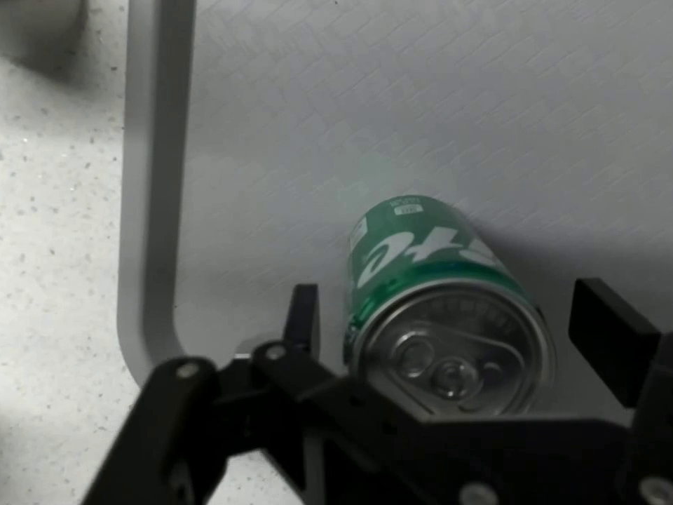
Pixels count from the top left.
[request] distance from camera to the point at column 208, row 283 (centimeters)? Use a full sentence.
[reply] Looking through the camera, the point at column 208, row 283 is about 23.8 centimeters away.
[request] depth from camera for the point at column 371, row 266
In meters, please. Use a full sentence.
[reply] The distance from the camera to the point at column 371, row 266 is 0.156 meters.
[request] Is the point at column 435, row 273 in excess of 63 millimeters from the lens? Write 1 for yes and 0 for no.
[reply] 1
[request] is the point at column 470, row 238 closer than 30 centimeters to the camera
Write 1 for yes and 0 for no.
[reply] 1
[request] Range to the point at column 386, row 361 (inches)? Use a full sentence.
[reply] The depth of the point at column 386, row 361 is 5.4 inches.
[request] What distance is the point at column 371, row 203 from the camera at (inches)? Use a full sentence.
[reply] Seen from the camera, the point at column 371, row 203 lies at a depth of 8.9 inches.
